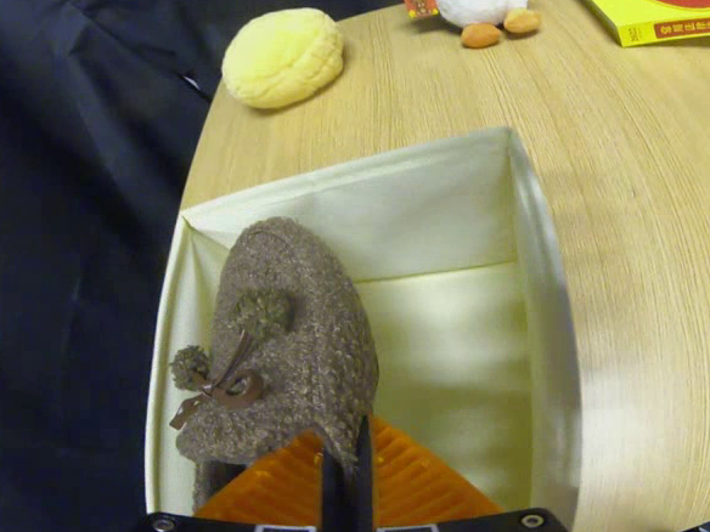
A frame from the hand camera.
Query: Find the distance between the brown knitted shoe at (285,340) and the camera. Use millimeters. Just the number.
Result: 148
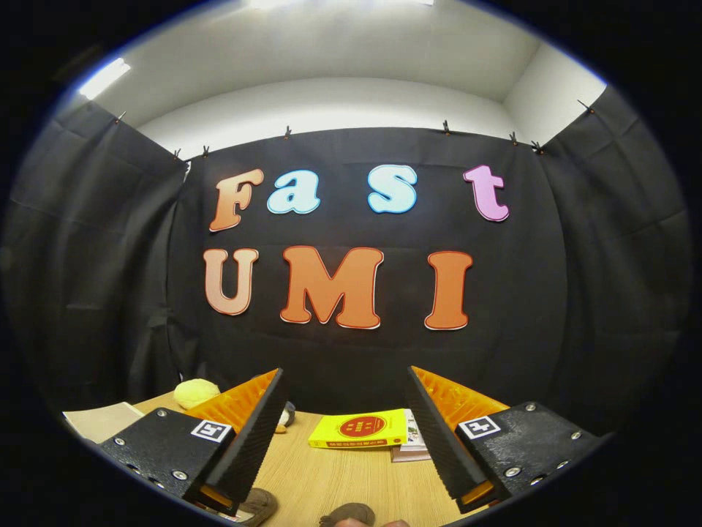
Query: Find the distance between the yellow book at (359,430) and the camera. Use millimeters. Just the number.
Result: 474
